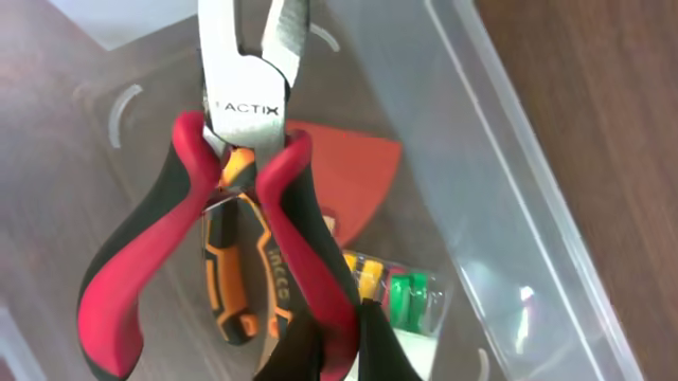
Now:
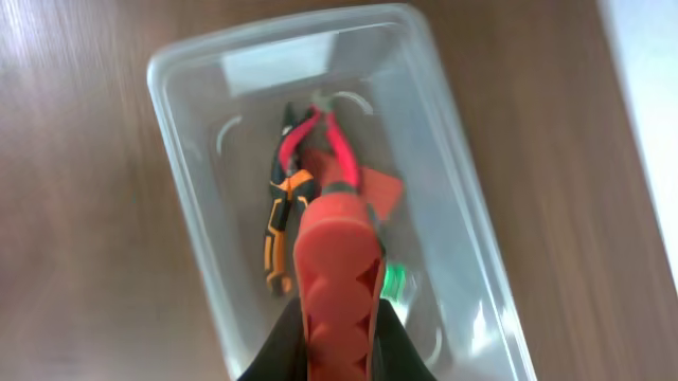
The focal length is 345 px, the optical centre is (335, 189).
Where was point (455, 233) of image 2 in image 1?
[495, 214]
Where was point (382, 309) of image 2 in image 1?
on the gripper
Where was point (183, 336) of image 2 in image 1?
out of view
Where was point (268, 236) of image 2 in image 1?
[208, 260]
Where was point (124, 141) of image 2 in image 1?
out of view
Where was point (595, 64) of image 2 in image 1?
out of view
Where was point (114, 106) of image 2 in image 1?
out of view
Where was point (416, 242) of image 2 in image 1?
[434, 229]
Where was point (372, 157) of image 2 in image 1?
[350, 114]
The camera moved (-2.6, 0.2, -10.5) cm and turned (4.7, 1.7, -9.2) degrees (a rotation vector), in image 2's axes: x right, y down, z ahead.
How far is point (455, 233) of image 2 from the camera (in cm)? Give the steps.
Match in image 1: (495, 214)
Lens distortion: small
Corrected for the turn = (495, 214) rotated by (-4.7, -1.7, 9.2) degrees = (476, 267)
Disparity in y = 267 − 233 = 34 px
Pixels from centre = 267 − 189 = 78 px
Depth = (focal length × move down − pixels from centre × move ahead) ÷ disparity = (345 × 0.2 − 78 × (-10.5)) ÷ 34 = (69 − (-819)) ÷ 34 = 888 ÷ 34 = 26.1 cm
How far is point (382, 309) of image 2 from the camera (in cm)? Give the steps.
Match in image 1: it moves with the camera, so can't triangulate
Depth by eye ≈ 8.2 cm
